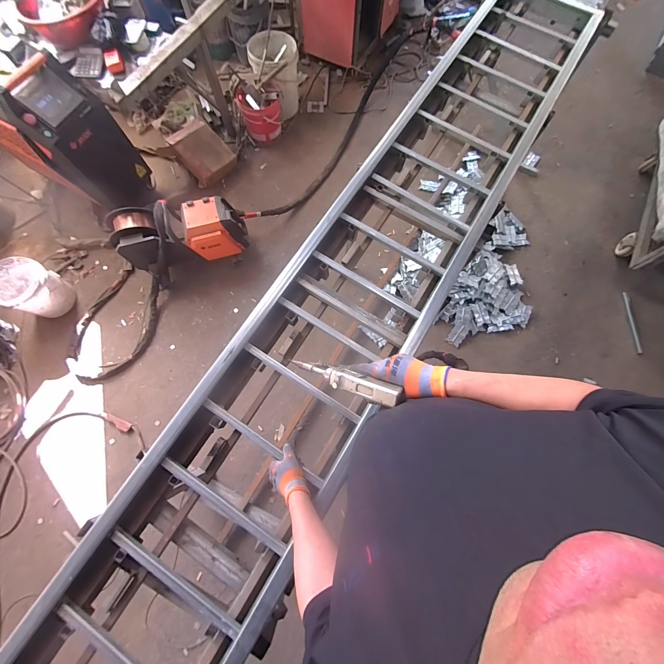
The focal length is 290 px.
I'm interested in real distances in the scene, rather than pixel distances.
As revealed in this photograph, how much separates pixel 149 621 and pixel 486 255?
263.6 cm

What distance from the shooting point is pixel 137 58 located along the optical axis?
146.2 centimetres

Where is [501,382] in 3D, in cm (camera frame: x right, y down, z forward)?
(27.9, 8.3, 47.9)

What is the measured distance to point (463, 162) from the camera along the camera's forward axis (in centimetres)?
219.2

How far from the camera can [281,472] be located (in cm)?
70.9

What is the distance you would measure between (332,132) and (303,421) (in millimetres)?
2064

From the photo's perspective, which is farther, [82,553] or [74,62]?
[74,62]

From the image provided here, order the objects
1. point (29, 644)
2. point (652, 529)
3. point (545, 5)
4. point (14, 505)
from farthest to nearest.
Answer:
point (14, 505) > point (545, 5) > point (29, 644) > point (652, 529)

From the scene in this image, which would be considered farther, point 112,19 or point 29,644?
point 112,19

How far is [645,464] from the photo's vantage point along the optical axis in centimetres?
19.2

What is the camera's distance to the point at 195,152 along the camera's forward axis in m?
1.957

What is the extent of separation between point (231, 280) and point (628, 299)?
8.306 ft

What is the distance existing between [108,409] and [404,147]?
198.0 centimetres

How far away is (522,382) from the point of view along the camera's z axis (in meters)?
0.466

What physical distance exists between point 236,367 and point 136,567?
52.1 centimetres

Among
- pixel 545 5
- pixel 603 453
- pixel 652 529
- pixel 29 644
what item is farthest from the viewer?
pixel 545 5

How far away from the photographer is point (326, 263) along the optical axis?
90.2 centimetres

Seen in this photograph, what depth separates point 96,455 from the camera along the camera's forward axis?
164.5 cm

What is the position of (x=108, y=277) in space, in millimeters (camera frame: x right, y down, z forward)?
(-1491, -362, 1944)

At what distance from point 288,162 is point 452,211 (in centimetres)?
122.4

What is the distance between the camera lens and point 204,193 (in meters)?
2.017

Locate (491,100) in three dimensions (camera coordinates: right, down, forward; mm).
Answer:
(639, -929, 1168)
